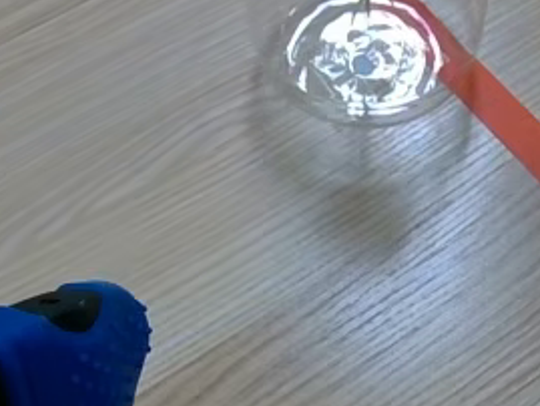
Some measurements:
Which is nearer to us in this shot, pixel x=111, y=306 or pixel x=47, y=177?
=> pixel x=111, y=306
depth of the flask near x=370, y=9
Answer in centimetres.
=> 28
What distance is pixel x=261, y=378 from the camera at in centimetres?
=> 28
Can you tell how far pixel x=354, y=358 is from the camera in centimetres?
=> 28
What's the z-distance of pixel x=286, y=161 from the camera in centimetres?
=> 33
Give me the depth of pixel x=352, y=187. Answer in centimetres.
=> 32
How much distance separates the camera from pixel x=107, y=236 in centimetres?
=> 32
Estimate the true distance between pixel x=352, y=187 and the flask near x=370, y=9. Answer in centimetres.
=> 7
